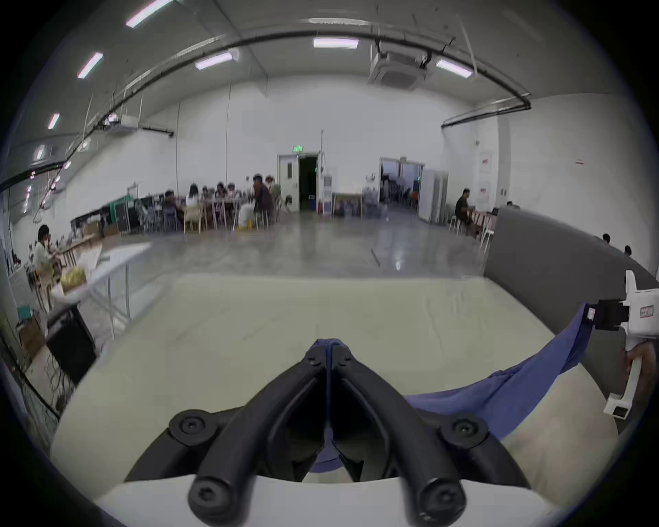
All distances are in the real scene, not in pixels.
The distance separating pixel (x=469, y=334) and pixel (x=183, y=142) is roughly 9.26 m.
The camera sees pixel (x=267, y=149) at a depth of 5.77 m.
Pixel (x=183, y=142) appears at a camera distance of 5.21 m.
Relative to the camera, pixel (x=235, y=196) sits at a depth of 4.22 m.
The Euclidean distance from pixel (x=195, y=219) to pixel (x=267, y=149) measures 3.56 m.
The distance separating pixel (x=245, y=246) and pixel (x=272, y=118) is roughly 5.21 m.
